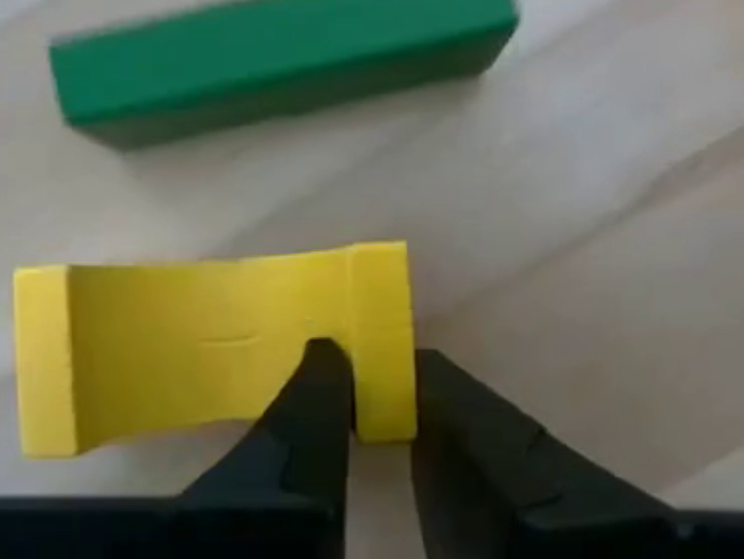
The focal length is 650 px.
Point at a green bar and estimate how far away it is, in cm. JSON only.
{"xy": [328, 42], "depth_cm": 9.9}
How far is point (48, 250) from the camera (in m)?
0.126
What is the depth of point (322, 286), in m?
0.108
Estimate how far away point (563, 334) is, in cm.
11.9
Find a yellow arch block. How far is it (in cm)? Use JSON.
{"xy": [160, 348], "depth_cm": 10.8}
